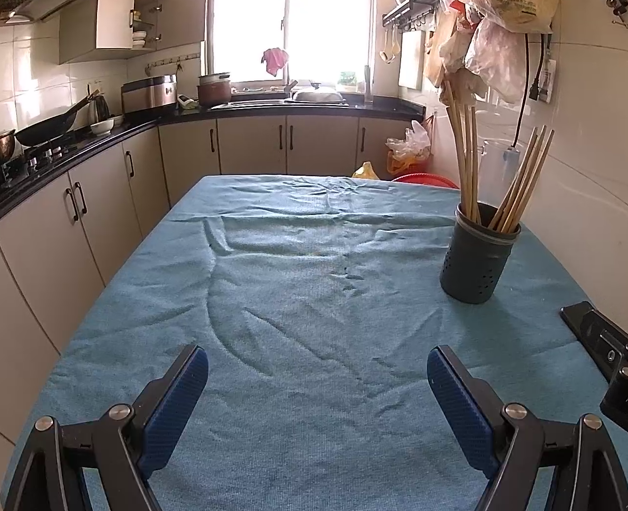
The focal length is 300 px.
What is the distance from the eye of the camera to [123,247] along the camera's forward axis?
1197 mm

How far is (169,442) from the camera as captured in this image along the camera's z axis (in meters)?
0.07

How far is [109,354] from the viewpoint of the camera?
0.23 m

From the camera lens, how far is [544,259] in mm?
417

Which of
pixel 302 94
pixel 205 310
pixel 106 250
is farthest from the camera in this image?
pixel 302 94

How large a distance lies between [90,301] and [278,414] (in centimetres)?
114.0

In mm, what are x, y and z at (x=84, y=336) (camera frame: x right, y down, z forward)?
(-249, 85, 247)

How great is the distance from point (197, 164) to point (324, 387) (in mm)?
1587

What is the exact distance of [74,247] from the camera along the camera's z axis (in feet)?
2.78

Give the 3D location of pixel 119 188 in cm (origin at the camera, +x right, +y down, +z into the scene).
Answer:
(-87.2, -30.5, 112.7)

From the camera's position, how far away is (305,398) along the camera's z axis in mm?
223

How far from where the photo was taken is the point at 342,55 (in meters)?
1.72

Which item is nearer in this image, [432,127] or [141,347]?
[141,347]

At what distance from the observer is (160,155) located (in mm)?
1488

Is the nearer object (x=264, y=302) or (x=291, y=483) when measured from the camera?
(x=291, y=483)

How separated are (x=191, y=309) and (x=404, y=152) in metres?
1.23

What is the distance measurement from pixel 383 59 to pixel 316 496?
2049mm

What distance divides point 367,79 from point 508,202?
177.2cm

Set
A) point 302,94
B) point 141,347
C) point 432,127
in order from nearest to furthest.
point 141,347, point 432,127, point 302,94

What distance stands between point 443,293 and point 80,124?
194.4 cm

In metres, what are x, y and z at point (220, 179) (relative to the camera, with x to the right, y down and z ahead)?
(-0.208, -0.170, 0.637)

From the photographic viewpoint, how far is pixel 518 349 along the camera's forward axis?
0.858 feet

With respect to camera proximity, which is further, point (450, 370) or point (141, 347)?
point (141, 347)
